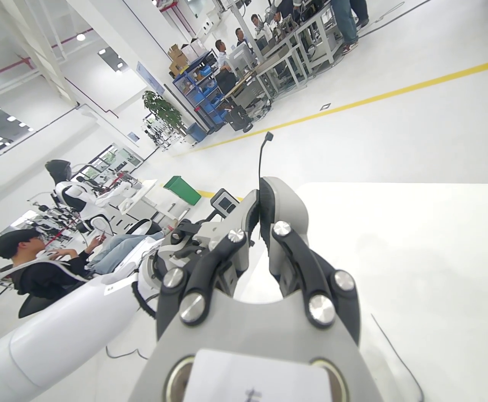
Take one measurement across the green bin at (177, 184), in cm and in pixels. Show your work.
Actual size ≈ 48.4 cm
Edges: (169, 180), (199, 199)
Size in the image = √((199 - 169)² + (199 - 180)²) = 36 px
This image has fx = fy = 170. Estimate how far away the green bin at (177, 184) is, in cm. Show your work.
Distance from the camera = focal length · actual size / size in the image = 170 · 48.4 / 36 = 228.6 cm
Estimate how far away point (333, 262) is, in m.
0.363
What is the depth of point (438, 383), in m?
0.202
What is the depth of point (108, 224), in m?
2.161
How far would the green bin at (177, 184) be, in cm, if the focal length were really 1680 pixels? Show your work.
Distance from the camera = focal length · actual size / size in the image = 1680 · 48.4 / 36 = 2258.7 cm
